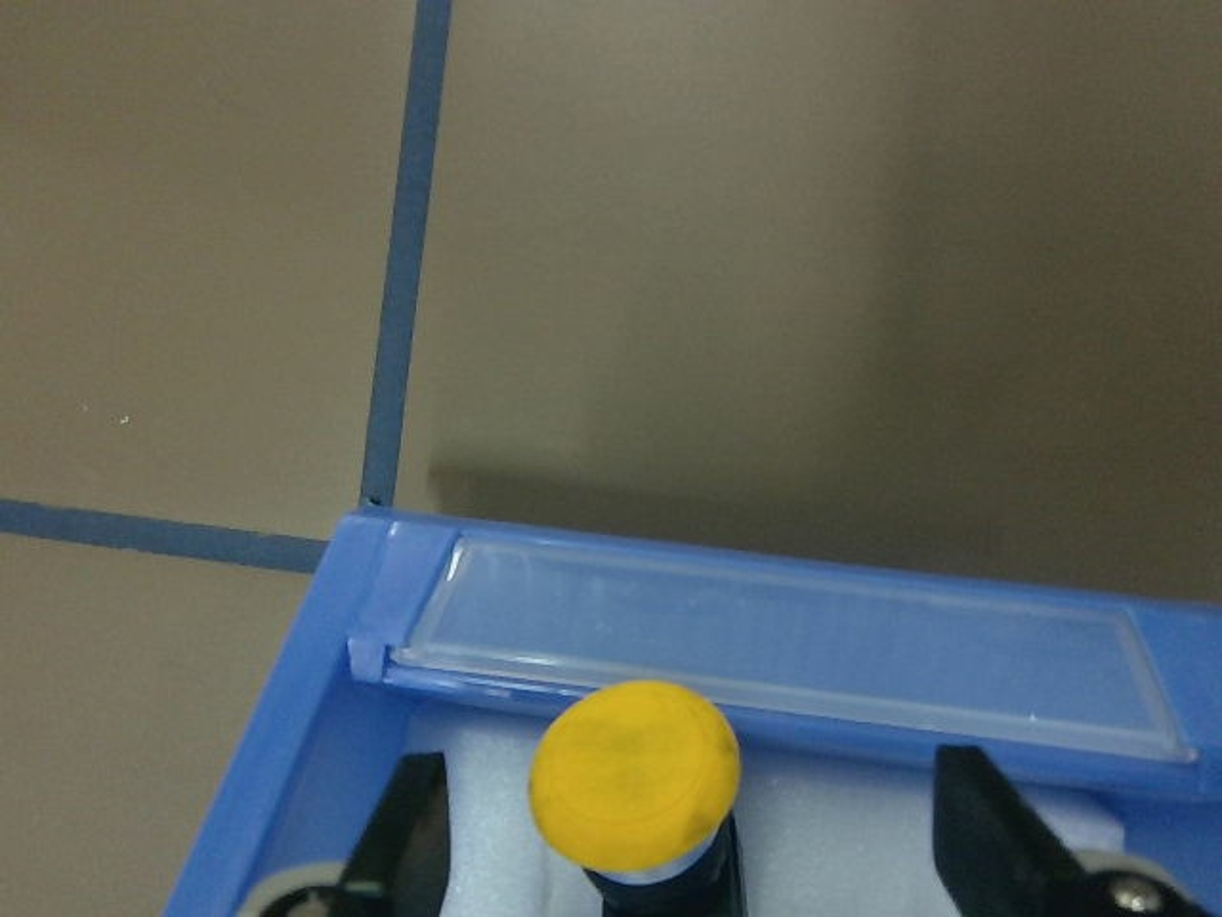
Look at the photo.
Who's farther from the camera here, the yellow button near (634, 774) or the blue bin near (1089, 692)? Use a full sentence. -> Of the two, the yellow button near (634, 774) and the blue bin near (1089, 692), the farther is the blue bin.
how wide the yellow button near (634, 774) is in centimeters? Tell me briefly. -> Edge to edge, the yellow button near (634, 774) spans 3.6 centimeters.
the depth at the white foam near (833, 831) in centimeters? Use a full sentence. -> Along the camera's viewing axis, the white foam near (833, 831) is 22.1 centimeters out.
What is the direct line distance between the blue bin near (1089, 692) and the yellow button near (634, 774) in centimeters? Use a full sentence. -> The estimated distance from the yellow button near (634, 774) to the blue bin near (1089, 692) is 9.4 centimeters.
